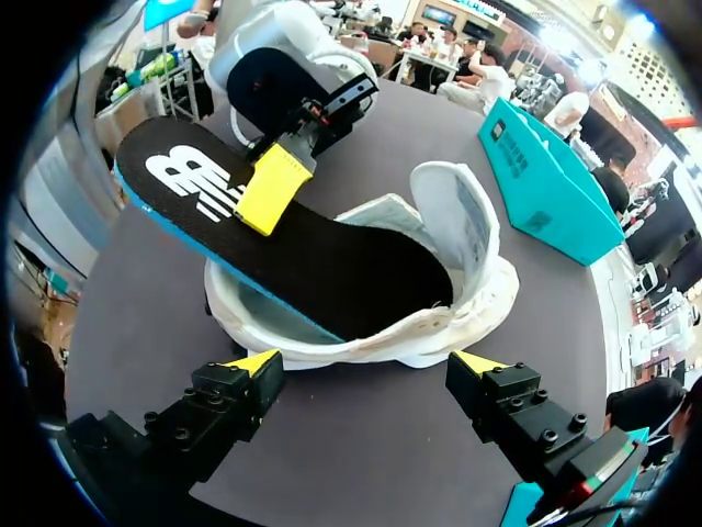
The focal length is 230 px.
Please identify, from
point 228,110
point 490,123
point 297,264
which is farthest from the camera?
point 490,123

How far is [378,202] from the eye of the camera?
0.453 ft

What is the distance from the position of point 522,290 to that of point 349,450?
303 millimetres

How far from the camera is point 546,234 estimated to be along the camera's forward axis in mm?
331

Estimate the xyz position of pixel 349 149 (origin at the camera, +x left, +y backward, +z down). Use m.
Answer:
(0.029, -0.339, -0.195)

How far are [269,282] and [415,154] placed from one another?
0.373m

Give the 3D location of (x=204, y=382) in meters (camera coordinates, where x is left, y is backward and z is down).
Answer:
(0.059, -0.061, 0.041)

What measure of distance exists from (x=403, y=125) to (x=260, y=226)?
453 millimetres

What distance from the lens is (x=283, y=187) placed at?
0.100 metres

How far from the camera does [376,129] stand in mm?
391

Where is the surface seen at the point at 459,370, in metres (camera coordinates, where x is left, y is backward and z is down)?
(-0.042, -0.092, 0.046)

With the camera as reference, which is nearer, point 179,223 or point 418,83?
point 179,223

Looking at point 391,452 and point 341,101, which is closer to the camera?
point 341,101

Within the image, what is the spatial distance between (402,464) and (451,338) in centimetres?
13.4

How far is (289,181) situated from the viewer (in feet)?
0.333

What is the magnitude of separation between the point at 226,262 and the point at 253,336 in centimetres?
4.8

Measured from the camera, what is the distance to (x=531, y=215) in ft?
1.013

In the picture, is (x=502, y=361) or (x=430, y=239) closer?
(x=430, y=239)

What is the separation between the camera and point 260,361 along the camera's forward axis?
9.0 centimetres

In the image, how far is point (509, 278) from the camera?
0.199 meters

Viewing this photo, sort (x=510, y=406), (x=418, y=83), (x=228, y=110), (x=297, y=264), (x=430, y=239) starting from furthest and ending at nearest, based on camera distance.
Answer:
(x=418, y=83) → (x=228, y=110) → (x=430, y=239) → (x=297, y=264) → (x=510, y=406)

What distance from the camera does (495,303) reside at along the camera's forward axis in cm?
18.5
